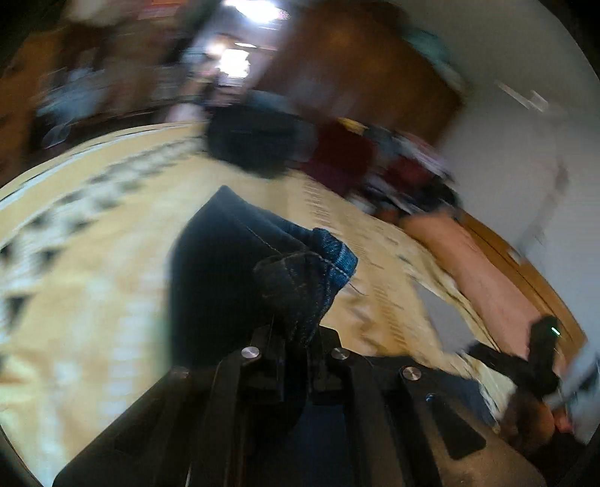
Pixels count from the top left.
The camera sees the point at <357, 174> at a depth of 1.69 m.
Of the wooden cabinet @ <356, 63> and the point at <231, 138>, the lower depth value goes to the point at <231, 138>.
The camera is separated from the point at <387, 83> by 1.80 m.
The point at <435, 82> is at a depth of 1.74 m.
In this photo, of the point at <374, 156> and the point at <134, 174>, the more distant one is the point at <374, 156>.
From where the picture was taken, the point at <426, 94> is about 1.84 m away.
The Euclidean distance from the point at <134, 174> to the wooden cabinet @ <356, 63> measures 2.36 m.
